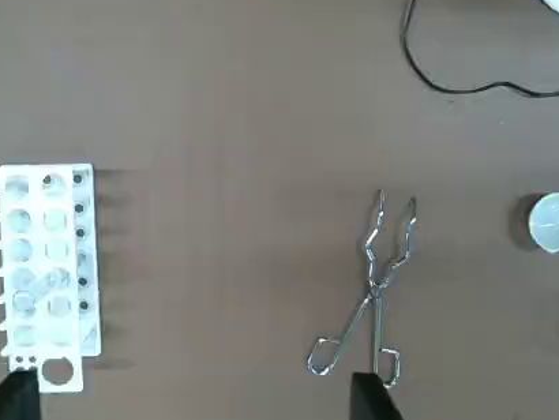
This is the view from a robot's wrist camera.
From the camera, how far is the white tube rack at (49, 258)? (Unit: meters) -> It's roughly 0.504 meters from the lens.
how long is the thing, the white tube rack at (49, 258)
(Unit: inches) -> close to 8.8 inches
